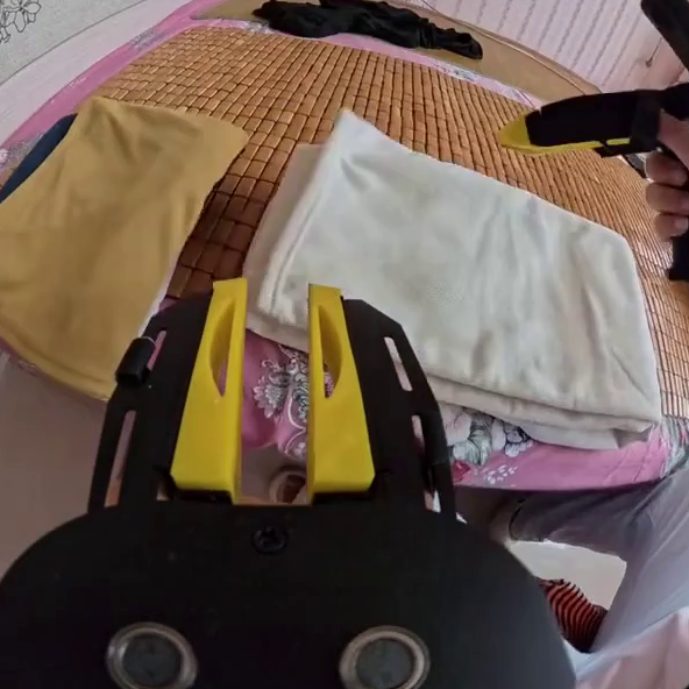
camera-to-spot at x=364, y=92 distance: 66.6 cm
the spot at x=257, y=229 observed depth: 40.7 cm
the spot at x=333, y=106 depth (from camera): 60.8 cm
camera-to-spot at x=12, y=214 distance: 24.6 cm
camera-to-spot at x=234, y=148 distance: 34.4 cm
